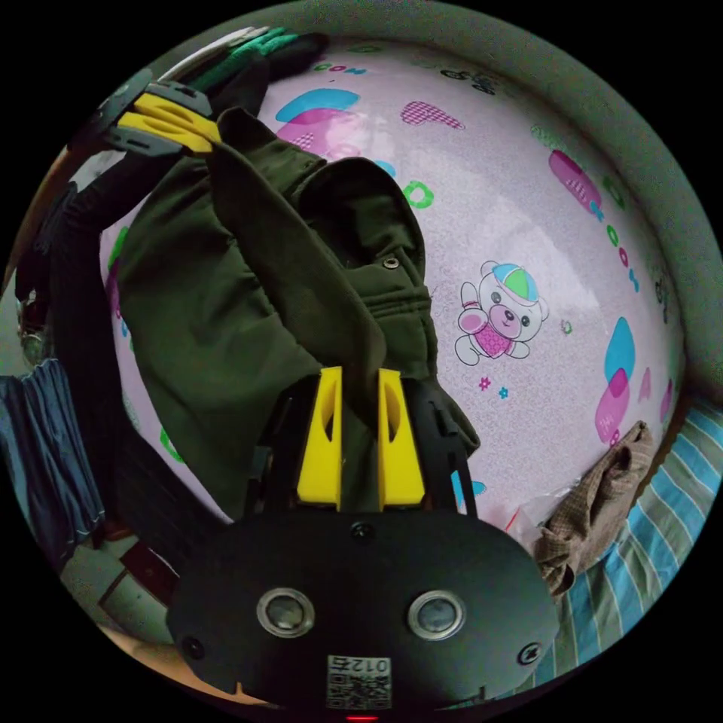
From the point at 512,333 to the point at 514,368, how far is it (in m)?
0.04

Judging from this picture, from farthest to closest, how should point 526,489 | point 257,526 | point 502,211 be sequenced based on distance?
point 526,489, point 502,211, point 257,526

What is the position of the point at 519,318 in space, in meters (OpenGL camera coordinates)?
(0.161, 0.052, -0.179)

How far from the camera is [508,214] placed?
0.525 feet

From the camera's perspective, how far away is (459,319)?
0.612ft

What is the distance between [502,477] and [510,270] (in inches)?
9.50

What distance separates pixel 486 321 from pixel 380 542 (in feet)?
0.67

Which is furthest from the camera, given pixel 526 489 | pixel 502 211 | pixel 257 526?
pixel 526 489

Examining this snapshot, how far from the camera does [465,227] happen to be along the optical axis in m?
0.17

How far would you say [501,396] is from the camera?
194 millimetres

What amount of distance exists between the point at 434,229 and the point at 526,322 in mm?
134

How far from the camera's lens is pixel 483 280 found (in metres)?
0.18

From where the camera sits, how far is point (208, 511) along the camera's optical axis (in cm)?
24.7

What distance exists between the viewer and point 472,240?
0.563ft

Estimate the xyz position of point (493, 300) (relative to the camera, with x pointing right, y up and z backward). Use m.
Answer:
(0.129, 0.068, -0.179)

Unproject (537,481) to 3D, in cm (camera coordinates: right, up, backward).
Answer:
(24.3, -15.6, -20.9)

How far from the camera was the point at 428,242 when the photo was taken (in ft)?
0.58

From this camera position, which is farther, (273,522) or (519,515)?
(519,515)

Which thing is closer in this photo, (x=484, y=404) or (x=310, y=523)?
(x=310, y=523)

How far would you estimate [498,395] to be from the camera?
19.4cm

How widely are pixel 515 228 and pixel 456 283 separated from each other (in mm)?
105

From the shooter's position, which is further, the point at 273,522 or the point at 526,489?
the point at 526,489

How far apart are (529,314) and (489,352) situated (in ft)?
0.21
